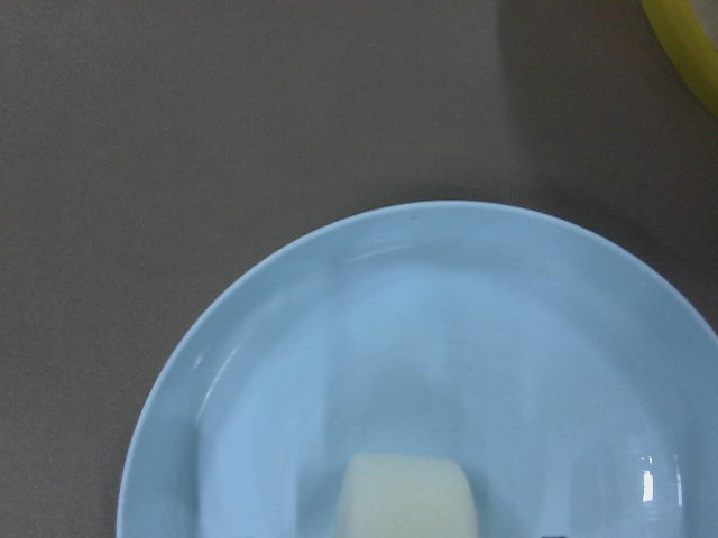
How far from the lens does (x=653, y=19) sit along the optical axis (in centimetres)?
16.8

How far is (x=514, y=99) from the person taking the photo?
0.17m

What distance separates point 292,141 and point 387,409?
0.09m

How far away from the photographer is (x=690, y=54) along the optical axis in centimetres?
16.2

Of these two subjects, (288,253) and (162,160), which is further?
(162,160)

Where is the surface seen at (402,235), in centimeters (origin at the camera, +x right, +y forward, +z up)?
(1.3, 15.7, 1.1)

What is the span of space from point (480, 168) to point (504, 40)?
4.4 centimetres

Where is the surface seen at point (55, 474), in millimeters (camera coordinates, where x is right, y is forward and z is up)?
(-97, 167, -65)

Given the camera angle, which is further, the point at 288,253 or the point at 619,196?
the point at 619,196

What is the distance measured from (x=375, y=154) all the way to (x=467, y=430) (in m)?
0.09

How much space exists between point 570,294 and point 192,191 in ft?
0.41

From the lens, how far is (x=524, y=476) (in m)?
0.16

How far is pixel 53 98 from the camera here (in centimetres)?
17.0

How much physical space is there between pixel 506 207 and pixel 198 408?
10.9 cm

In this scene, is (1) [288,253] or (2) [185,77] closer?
(1) [288,253]

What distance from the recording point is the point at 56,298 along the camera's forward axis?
0.17 m

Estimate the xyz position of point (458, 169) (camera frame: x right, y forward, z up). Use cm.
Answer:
(3.3, 17.1, 3.3)

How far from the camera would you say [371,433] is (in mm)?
164

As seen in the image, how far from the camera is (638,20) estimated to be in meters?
0.17

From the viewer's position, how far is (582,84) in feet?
0.57
